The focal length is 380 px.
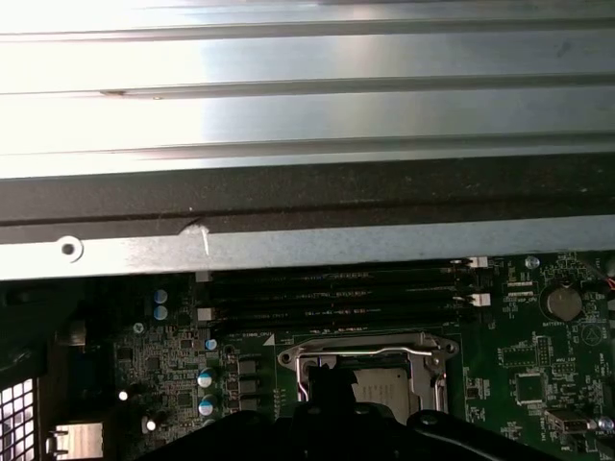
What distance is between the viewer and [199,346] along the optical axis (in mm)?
213

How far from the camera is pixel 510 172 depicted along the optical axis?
0.229ft

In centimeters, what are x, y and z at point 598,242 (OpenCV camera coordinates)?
(5.5, 0.1, 7.2)

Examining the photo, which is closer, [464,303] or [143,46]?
[464,303]

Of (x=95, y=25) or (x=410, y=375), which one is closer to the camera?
(x=410, y=375)

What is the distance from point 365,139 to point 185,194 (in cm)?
19.2

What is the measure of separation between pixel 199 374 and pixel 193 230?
16.5 cm

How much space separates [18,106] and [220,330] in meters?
0.189

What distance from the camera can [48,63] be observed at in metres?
0.234

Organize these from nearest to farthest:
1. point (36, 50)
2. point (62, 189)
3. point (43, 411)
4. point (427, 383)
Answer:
1. point (62, 189)
2. point (43, 411)
3. point (427, 383)
4. point (36, 50)

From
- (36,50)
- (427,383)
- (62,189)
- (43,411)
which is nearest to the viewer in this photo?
(62,189)

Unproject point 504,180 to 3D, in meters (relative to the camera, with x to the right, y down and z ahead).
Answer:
(0.036, -0.010, 0.070)

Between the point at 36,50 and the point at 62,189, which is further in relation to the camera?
the point at 36,50

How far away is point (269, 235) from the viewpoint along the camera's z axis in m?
0.070

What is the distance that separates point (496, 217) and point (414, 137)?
0.185m

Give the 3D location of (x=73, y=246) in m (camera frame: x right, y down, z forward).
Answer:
(-0.043, 0.002, 0.069)

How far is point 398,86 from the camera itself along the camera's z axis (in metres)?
0.247

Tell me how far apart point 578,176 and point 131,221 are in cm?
8.3

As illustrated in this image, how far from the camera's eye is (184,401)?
212 millimetres

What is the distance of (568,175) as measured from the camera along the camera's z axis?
70 millimetres

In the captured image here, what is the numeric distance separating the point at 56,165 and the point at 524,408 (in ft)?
1.041

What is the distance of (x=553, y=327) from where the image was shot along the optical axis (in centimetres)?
22.1

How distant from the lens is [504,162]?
0.070 metres
